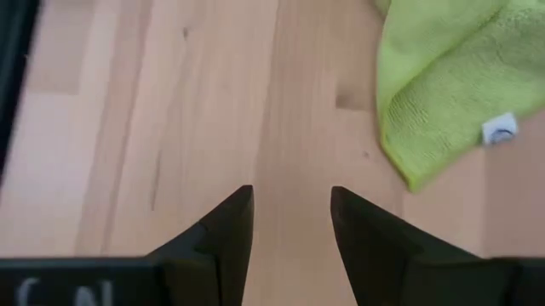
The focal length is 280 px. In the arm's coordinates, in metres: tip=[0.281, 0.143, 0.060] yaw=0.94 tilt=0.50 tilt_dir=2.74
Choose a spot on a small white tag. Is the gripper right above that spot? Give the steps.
Small white tag: at (500, 127)
Spot straight below the gripper: (302, 196)
Gap right in the image ~ 0.122 m
Gap up in the image ~ 0.042 m
Image right, in the arm's axes = (cos(yaw), sin(yaw)) = (cos(0.94), sin(0.94)) = (0.590, 0.808)
Image up, in the arm's axes = (-sin(yaw), cos(yaw)) = (-0.808, 0.590)
Move = gap right * image right + gap up * image up = 0.122 * (0.590, 0.808) + 0.042 * (-0.808, 0.590) = (0.038, 0.123) m
New position = tip + move = (0.281, 0.143) + (0.038, 0.123) = (0.319, 0.266) m
Distance to move = sqrt(0.038**2 + 0.123**2) = 0.129 m
Lined up (within 0.02 m)? 0.129 >= 0.02, so no
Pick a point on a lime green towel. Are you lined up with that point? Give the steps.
Lime green towel: at (461, 73)
Spot straight below the gripper: (302, 196)
Gap right in the image ~ 0.102 m
Gap up in the image ~ 0.079 m
Image right, in the arm's axes = (cos(yaw), sin(yaw)) = (cos(0.94), sin(0.94)) = (0.590, 0.808)
Image up, in the arm's axes = (-sin(yaw), cos(yaw)) = (-0.808, 0.590)
Move = gap right * image right + gap up * image up = 0.102 * (0.590, 0.808) + 0.079 * (-0.808, 0.590) = (-0.004, 0.129) m
New position = tip + move = (0.281, 0.143) + (-0.004, 0.129) = (0.277, 0.272) m
Distance to move = sqrt((-0.004)**2 + 0.129**2) = 0.129 m
Lined up (within 0.02 m)? 0.129 >= 0.02, so no
